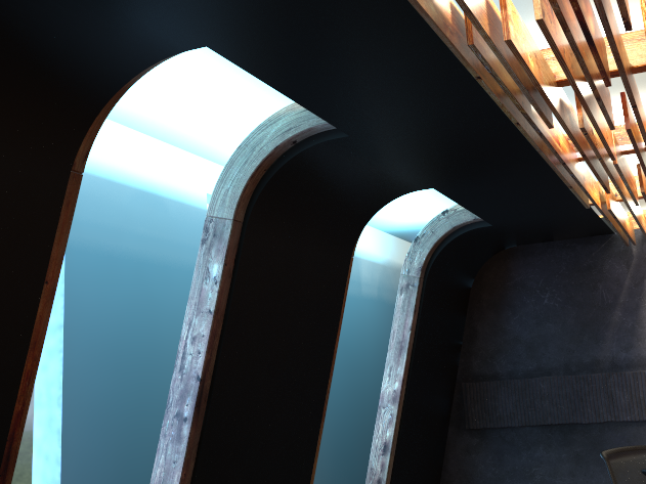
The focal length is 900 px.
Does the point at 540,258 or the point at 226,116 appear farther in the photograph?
the point at 540,258

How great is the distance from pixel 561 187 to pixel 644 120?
176cm

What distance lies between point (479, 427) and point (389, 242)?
2.68 m

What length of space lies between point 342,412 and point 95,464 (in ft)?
12.5

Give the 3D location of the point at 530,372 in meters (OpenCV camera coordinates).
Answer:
(2.06, 1.29, 9.04)

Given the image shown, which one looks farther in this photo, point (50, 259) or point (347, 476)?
point (347, 476)

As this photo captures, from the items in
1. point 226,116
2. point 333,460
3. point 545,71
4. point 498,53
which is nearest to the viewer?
point 498,53

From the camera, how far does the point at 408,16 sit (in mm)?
3285

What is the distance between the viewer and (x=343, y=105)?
14.1 ft

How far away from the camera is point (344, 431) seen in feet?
29.5

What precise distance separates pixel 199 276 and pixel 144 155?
5.52ft

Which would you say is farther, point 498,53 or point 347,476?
point 347,476

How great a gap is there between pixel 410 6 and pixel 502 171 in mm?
2790

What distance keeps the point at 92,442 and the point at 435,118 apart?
281 cm

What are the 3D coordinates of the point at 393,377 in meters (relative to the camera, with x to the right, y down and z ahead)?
(0.61, 1.15, 7.88)

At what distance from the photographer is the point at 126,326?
5.92m

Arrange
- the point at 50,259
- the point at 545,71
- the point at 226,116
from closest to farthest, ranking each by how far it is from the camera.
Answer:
1. the point at 50,259
2. the point at 545,71
3. the point at 226,116

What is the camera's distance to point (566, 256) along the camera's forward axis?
29.6 feet

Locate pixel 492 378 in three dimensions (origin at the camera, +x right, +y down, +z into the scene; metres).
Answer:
(1.71, 1.36, 9.18)

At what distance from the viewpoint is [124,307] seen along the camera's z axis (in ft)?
19.4

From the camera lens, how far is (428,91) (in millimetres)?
4150

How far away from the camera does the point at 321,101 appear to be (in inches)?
166

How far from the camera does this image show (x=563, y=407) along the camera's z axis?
885 centimetres
